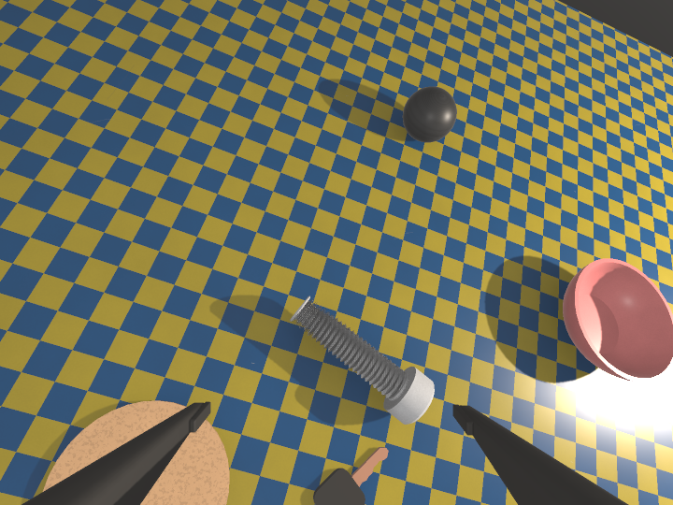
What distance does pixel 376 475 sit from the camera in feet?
0.732

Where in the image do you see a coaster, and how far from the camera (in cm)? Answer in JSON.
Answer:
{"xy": [183, 475], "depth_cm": 19.6}

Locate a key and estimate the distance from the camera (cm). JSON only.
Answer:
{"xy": [348, 484], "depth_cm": 21.4}

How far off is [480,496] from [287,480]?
12.3cm

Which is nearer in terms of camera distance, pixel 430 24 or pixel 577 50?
pixel 430 24

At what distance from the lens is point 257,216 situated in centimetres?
26.0

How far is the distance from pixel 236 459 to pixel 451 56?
38.6 centimetres

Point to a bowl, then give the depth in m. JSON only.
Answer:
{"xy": [620, 321], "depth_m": 0.301}

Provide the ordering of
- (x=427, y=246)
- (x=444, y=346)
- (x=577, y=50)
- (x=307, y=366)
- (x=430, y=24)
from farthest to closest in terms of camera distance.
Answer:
(x=577, y=50) → (x=430, y=24) → (x=427, y=246) → (x=444, y=346) → (x=307, y=366)

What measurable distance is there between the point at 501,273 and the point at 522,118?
0.170m

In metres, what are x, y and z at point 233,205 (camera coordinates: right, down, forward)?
(-0.071, -0.033, 0.258)

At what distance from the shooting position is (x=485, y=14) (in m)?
0.405

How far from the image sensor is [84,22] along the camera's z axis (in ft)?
0.912

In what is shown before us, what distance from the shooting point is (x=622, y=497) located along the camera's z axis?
25.7 centimetres

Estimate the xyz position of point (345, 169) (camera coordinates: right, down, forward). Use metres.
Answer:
(0.007, -0.065, 0.291)

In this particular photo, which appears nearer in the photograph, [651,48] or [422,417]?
[422,417]

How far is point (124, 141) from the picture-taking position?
10.02 inches

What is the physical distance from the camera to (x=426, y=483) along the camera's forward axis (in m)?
0.229

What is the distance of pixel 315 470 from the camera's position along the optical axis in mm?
216

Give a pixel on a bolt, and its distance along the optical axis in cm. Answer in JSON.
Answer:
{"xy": [370, 364], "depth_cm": 22.2}

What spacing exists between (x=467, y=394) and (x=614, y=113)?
355 millimetres

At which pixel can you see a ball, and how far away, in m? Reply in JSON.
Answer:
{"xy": [429, 114], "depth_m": 0.284}
